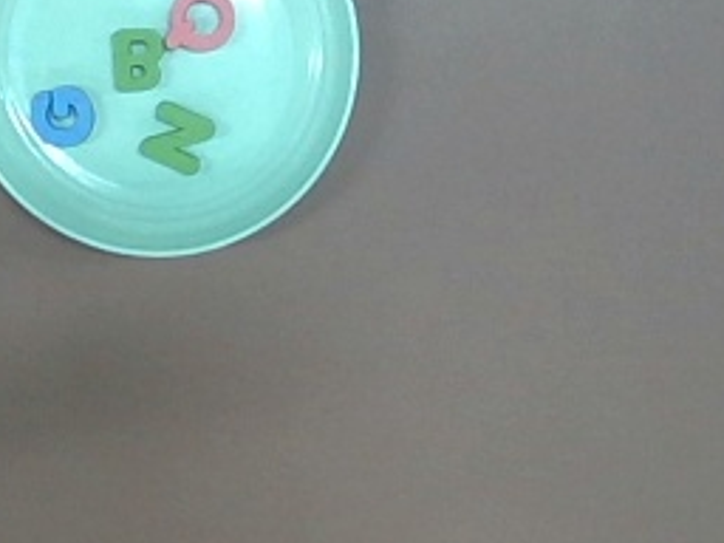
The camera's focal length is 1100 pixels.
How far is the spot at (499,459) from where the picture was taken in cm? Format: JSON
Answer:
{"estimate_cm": 60.5}
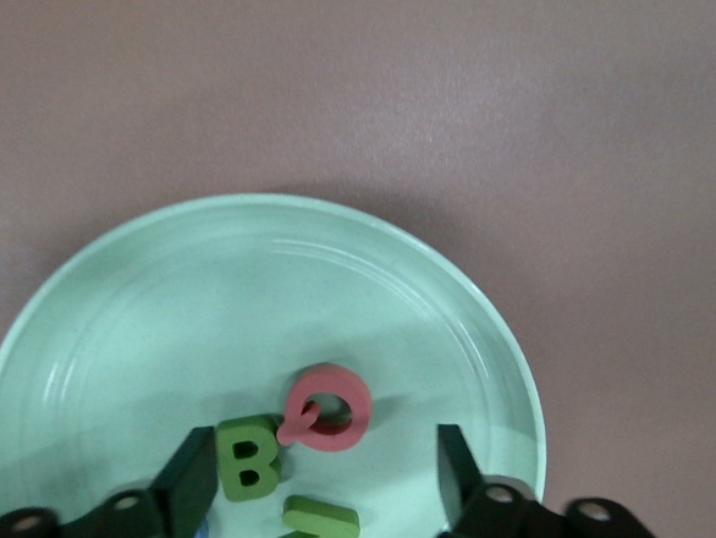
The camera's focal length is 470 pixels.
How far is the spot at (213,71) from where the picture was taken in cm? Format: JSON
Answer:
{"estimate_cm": 16.6}
